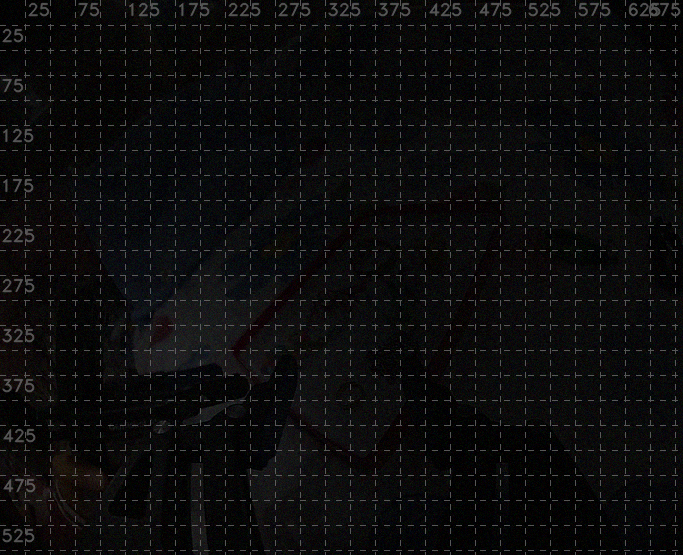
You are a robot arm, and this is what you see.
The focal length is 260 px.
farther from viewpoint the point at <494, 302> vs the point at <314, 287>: the point at <314, 287>
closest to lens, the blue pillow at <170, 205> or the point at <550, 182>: the point at <550, 182>
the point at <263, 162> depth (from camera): 642 mm
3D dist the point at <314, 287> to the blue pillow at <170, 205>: 620 mm
